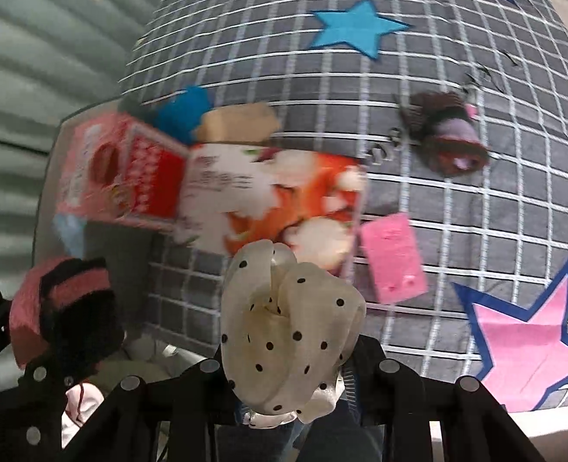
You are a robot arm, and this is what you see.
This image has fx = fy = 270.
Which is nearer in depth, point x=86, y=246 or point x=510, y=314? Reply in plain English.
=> That would be point x=510, y=314.
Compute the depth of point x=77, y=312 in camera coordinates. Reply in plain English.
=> It's roughly 8.4 centimeters from the lens.
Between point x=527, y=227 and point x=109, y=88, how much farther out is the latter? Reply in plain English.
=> Point x=109, y=88 is 58.0 centimeters farther back.
